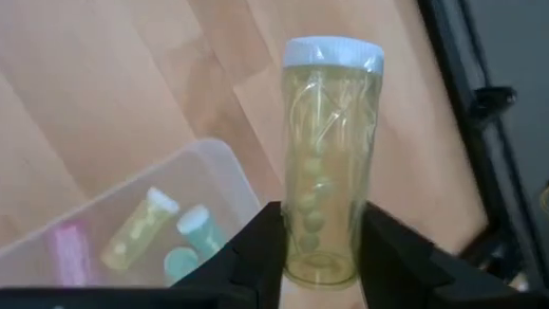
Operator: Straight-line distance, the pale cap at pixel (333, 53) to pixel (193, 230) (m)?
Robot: 0.219 meters.
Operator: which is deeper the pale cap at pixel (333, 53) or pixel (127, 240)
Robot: Pixel (127, 240).
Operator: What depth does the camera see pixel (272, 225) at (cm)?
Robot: 8.6 centimeters.
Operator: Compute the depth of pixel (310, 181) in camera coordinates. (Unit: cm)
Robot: 10.4 centimeters.
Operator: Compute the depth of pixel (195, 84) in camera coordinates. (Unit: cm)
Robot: 27.7 centimeters.
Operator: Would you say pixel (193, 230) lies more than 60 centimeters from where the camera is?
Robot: No.
